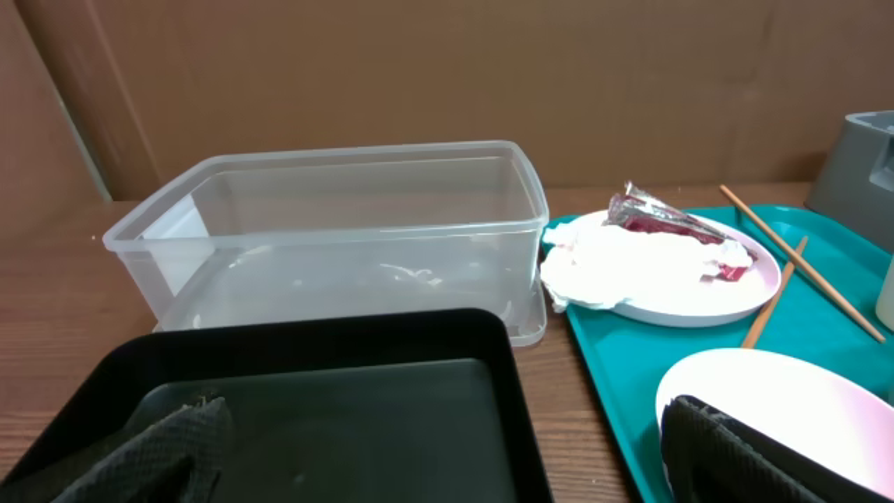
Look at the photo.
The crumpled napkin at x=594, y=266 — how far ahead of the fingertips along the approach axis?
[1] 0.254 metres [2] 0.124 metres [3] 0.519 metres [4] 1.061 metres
[1] 0.254 metres

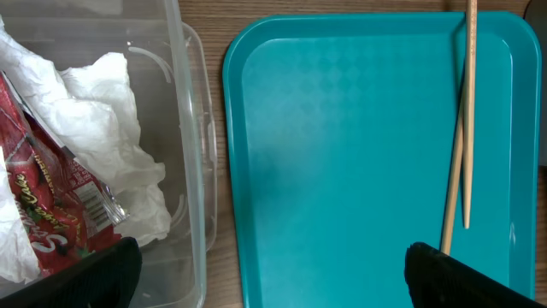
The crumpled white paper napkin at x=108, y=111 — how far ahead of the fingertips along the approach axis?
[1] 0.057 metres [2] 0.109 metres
[2] 0.109 metres

